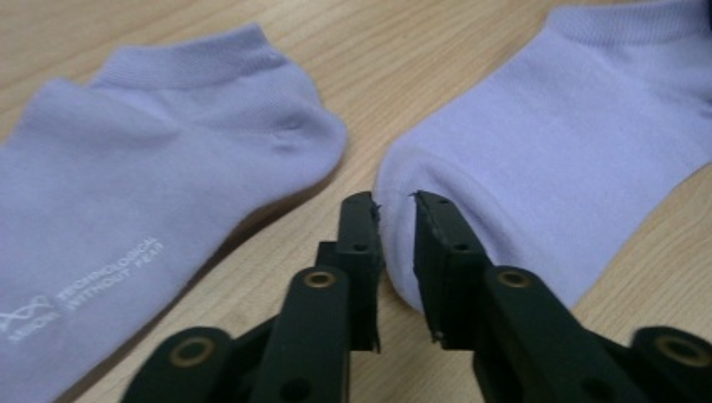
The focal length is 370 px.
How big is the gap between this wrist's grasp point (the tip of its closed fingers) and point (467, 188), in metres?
0.029

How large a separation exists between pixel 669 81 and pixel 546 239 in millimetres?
100

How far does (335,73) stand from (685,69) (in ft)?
0.506

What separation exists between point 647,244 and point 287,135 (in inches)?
5.52

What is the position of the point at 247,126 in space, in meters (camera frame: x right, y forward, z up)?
(-0.040, 0.135, 0.028)

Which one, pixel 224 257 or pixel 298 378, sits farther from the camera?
pixel 224 257

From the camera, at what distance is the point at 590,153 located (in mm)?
147

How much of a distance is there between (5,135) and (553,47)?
0.221 meters

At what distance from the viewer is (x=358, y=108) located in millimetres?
147

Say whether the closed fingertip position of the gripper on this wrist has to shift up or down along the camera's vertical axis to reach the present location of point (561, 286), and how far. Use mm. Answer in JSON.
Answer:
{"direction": "down", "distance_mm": 20}

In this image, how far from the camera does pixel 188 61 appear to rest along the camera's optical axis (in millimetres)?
136

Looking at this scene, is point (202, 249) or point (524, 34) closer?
point (202, 249)

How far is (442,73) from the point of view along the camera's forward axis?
15.7cm

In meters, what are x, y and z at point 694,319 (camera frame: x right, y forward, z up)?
(0.117, 0.126, -0.041)

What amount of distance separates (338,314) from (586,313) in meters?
0.105

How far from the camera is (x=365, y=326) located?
0.078 m

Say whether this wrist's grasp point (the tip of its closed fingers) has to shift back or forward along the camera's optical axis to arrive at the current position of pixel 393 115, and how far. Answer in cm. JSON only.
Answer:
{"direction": "forward", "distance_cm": 3.3}

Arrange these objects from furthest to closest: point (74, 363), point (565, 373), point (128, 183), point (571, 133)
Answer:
point (571, 133) → point (128, 183) → point (74, 363) → point (565, 373)

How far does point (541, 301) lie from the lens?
0.062 meters

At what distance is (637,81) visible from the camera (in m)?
0.160

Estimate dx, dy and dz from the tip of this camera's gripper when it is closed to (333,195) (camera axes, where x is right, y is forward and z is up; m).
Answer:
(-0.018, 0.018, 0.010)

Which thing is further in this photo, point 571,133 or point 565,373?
point 571,133

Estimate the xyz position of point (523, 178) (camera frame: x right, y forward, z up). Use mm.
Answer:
(64, 140, 9)

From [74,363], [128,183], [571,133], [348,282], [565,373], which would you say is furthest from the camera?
[571,133]

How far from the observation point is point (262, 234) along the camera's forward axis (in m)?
0.124

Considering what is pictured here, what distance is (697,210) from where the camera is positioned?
0.142m

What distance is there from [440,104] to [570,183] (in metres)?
0.059
